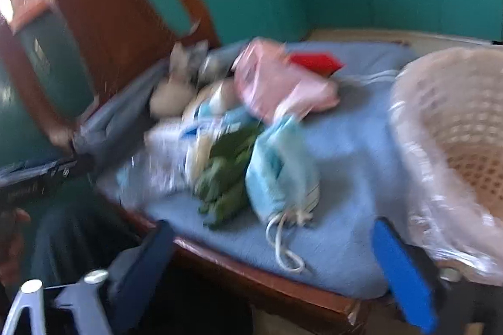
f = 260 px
Which way, left or right, should the pink plastic bag seen at [272, 87] be dragged across the image to reach the white basket seen at [476, 166]? Right.
Quick check: is the pink plastic bag seen at [272, 87] less than 3 cm wide? Answer yes or no. No.
Where is the white basket seen at [476, 166] vertically in the frame compared to the pink plastic bag seen at [272, 87], up or down? Down.
